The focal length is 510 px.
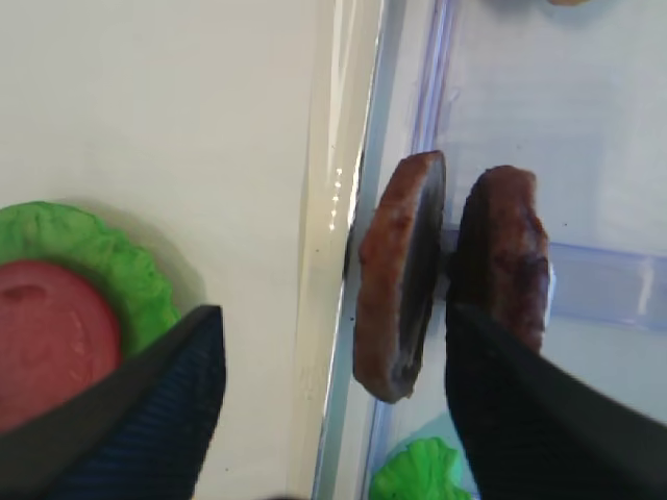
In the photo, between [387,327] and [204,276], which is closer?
[387,327]

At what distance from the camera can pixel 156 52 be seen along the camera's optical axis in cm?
23.5

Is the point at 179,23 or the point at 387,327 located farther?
the point at 179,23

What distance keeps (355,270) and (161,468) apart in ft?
0.54

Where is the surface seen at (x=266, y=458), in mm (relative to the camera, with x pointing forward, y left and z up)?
(254, 35, -111)

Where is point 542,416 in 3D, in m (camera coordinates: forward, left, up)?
(0.073, -0.029, -0.026)

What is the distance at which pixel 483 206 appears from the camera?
16.8cm

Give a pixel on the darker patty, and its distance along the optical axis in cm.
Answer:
(505, 255), 14.2 cm

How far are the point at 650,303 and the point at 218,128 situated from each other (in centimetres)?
21.3

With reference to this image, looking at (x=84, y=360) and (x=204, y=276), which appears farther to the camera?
(x=204, y=276)

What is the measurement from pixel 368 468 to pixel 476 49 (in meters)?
0.20

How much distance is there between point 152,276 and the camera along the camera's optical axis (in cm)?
22.6

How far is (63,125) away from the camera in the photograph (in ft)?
0.80

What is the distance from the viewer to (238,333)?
248 mm

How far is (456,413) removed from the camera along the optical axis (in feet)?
0.38

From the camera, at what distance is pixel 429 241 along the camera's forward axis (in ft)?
0.60

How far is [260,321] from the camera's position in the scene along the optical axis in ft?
0.81

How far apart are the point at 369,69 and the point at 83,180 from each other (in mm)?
145
